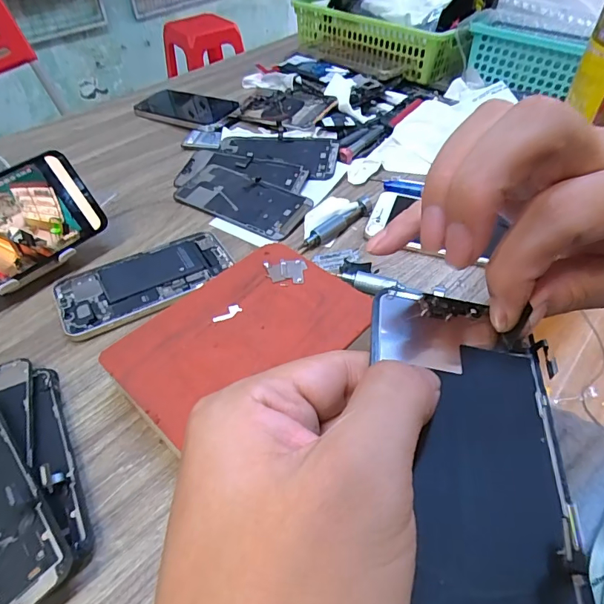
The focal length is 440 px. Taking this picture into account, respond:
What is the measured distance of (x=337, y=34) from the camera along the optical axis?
666 mm

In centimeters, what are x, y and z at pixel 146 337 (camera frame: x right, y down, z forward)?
(-10.4, 2.4, 29.2)

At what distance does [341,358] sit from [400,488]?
0.063 m

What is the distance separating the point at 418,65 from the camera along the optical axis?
0.616m

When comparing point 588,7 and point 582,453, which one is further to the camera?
point 588,7

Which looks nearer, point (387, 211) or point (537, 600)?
point (537, 600)

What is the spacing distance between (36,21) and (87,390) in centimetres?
218.0

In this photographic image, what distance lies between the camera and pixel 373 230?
0.413 meters

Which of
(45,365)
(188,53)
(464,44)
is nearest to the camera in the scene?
(45,365)

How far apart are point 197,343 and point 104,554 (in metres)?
0.127

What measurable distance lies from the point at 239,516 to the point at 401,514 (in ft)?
0.129

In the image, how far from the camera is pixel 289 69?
2.048 ft

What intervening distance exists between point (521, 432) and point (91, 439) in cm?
25.6

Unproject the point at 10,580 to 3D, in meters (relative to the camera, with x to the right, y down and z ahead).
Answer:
(-0.143, 0.137, 0.214)

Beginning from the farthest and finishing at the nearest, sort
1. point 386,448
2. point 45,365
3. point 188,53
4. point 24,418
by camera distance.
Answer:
point 188,53
point 45,365
point 24,418
point 386,448

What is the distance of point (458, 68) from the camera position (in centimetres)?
67.3

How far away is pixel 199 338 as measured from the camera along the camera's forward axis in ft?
0.953

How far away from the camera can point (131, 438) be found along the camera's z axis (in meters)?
0.286

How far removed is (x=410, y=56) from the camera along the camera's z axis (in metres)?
0.611

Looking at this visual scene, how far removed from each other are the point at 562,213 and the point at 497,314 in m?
0.045

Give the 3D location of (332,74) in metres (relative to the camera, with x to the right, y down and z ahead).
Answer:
(0.042, -0.307, 0.589)

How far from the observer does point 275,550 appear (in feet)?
0.324

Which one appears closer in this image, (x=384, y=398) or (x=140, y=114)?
(x=384, y=398)
